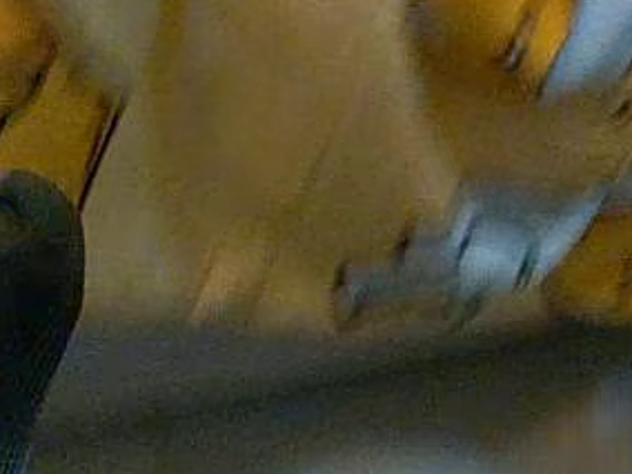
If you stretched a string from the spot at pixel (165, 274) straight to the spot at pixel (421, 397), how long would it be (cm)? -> About 47.9 cm
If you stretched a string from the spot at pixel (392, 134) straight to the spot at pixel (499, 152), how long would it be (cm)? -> About 8.6 cm
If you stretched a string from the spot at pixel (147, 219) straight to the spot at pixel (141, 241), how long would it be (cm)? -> About 1.2 cm
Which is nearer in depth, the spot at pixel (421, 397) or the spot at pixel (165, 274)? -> The spot at pixel (165, 274)
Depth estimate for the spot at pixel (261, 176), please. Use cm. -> About 44.4 cm
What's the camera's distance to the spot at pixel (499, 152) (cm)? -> About 47.0 cm
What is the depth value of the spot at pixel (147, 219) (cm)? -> About 43.2 cm
